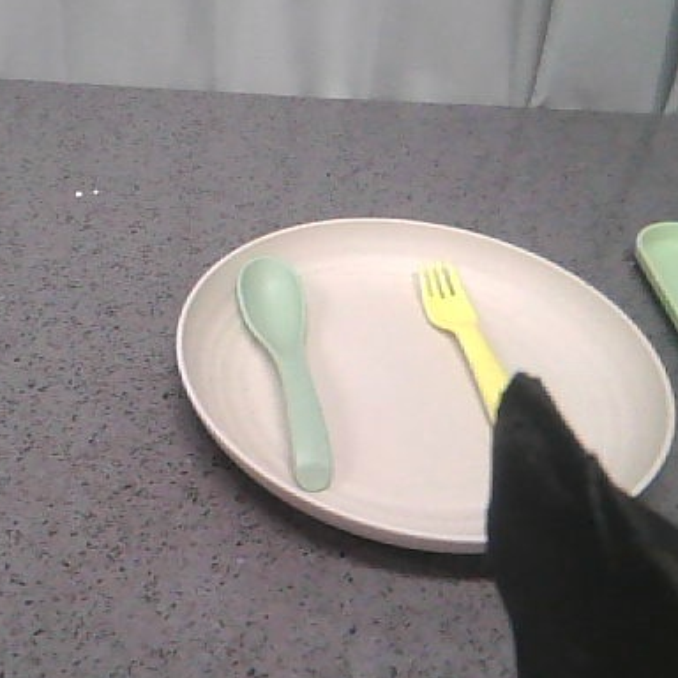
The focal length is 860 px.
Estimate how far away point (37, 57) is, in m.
0.703
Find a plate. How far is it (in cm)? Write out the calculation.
Pixel: (408, 428)
Edge pixels: (179, 325), (668, 447)
Span in the image = √((668 - 179)² + (447 - 325)²) = 504 px
Real span ≈ 21.8 cm
Depth = focal length × real span / span in the image = 860 × 21.8 / 504 = 37.2 cm
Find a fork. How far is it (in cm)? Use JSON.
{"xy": [447, 306], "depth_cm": 46.6}
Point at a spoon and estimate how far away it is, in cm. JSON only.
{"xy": [271, 295], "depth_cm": 45.7}
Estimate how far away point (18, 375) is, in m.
0.424
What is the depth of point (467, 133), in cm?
67.0
